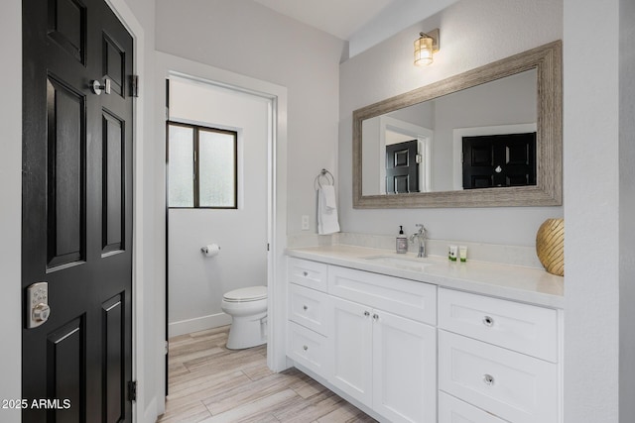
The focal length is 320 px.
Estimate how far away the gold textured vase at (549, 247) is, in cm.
143.1
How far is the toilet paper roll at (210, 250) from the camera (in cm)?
314.5
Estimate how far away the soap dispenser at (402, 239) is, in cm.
217.2
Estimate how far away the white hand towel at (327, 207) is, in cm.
255.3
